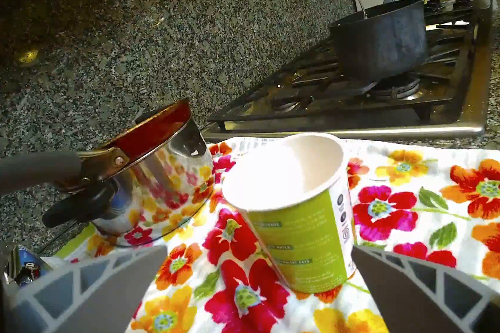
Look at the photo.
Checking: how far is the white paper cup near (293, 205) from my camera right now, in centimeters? 15.7
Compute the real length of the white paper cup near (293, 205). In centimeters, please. 11.4
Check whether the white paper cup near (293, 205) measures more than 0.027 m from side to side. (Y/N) Y
